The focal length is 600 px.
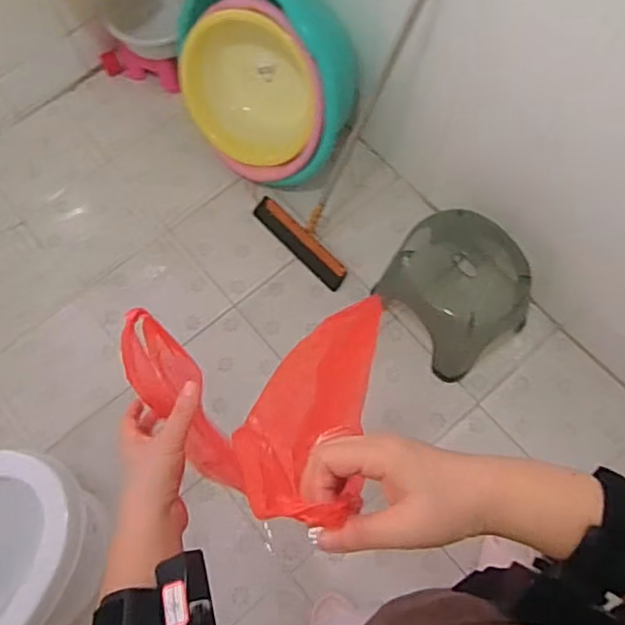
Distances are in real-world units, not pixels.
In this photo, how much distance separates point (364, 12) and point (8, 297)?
3.822ft

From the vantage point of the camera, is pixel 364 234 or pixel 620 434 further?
pixel 364 234

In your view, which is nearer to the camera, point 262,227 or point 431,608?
point 431,608

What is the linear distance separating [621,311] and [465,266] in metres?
0.345

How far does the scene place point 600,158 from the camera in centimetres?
110.6

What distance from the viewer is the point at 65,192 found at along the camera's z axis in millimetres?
1695

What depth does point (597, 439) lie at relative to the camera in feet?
4.642

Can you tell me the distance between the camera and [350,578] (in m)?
1.349

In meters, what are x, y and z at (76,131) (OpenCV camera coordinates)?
(-0.698, -0.537, 1.769)

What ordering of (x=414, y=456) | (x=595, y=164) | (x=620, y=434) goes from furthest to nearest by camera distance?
(x=620, y=434) → (x=595, y=164) → (x=414, y=456)

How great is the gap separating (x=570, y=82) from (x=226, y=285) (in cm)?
97.6

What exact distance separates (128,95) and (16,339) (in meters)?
0.791

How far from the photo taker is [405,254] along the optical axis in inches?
52.22

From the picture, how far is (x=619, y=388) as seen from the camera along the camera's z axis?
4.572 feet

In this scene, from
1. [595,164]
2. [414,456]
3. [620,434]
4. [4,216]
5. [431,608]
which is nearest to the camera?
[414,456]

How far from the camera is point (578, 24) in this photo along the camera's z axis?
3.116 feet

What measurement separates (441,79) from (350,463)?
1.118 m

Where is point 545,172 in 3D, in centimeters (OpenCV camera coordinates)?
(48.4, -29.1, 124.2)

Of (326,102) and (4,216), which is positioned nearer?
(326,102)

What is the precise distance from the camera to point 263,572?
134.2 centimetres

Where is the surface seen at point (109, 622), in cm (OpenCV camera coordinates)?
(-14.3, 21.9, 42.1)

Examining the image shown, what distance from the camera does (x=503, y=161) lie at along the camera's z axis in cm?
131.5

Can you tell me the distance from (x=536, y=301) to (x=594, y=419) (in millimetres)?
310
